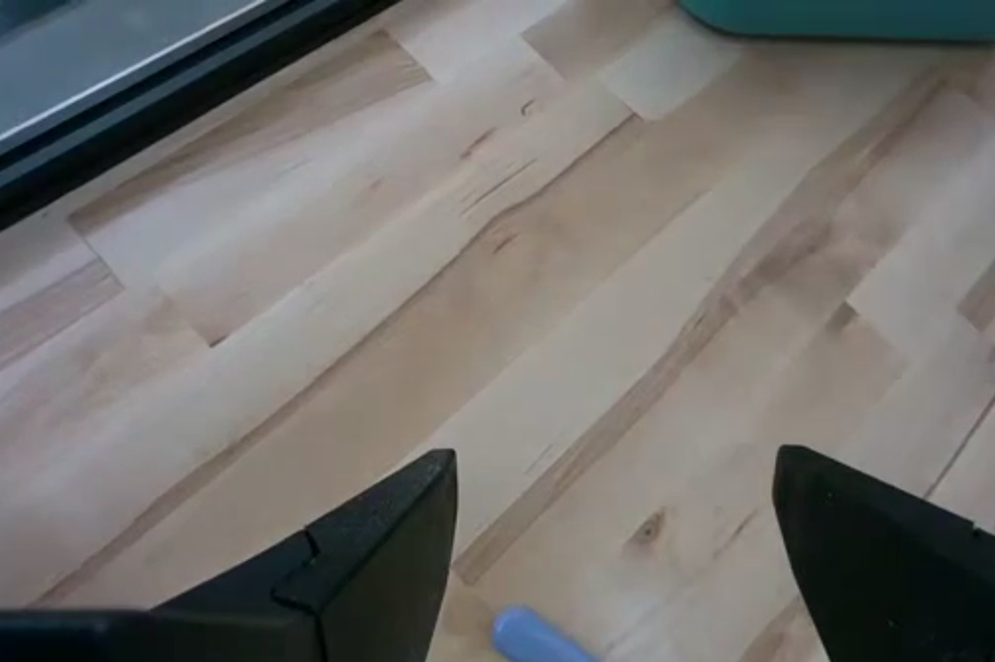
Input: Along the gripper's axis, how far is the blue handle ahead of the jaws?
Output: 9.3 cm
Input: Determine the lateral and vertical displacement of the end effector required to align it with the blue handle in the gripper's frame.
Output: left 2.0 cm, then down 12.7 cm
